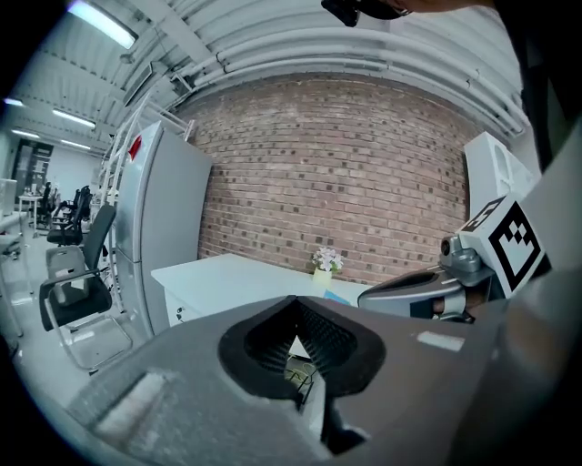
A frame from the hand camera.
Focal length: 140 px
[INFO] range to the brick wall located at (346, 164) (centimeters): 82.0
